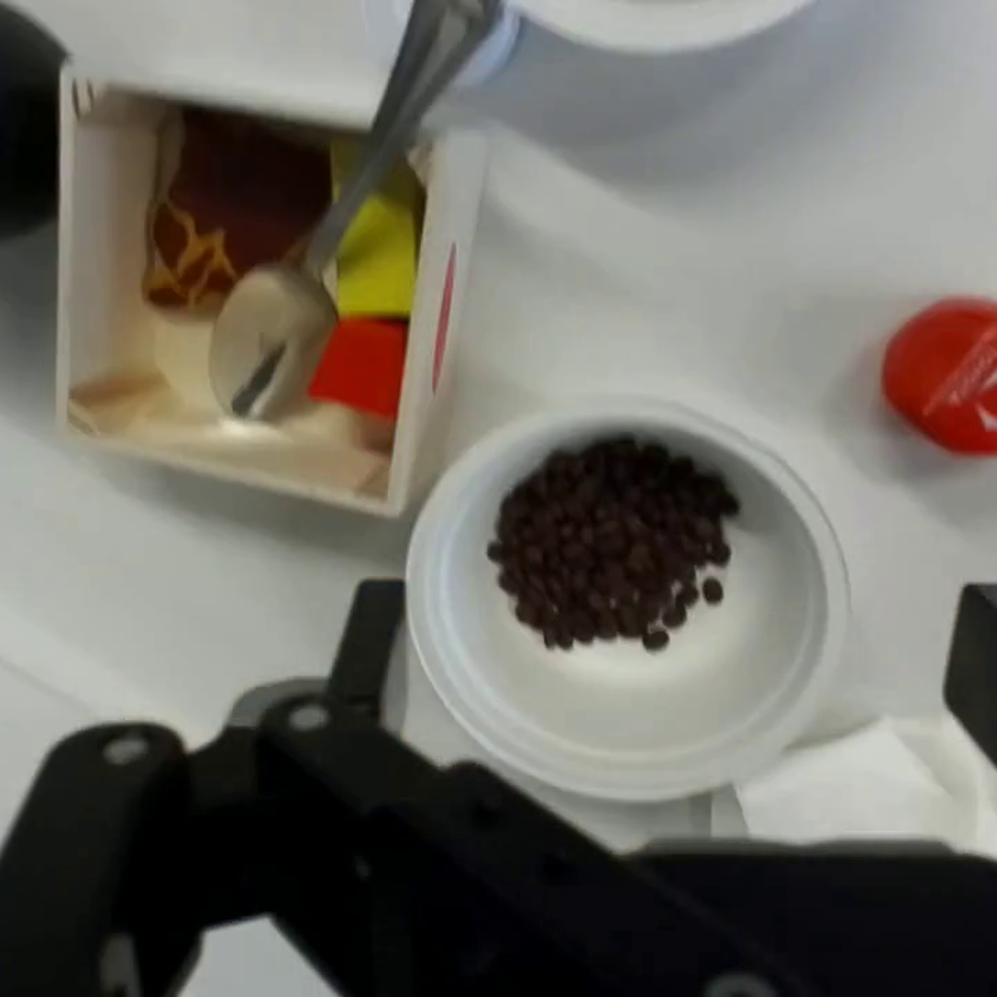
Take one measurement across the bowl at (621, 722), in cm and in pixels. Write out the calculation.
Actual size ≈ 15.1 cm
Edges: (606, 400), (648, 800)
Size in the image = sqrt((648 - 606)^2 + (800 - 400)^2) = 402 px
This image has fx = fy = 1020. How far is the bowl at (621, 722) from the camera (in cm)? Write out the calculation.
Distance = focal length * actual size / size in the image = 1020 * 15.1 / 402 = 38.3 cm
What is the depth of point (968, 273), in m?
0.35
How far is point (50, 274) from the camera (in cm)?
42.5
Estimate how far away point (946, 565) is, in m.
0.38
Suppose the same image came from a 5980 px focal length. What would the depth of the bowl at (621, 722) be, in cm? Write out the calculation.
Distance = focal length * actual size / size in the image = 5980 * 15.1 / 402 = 224.6 cm
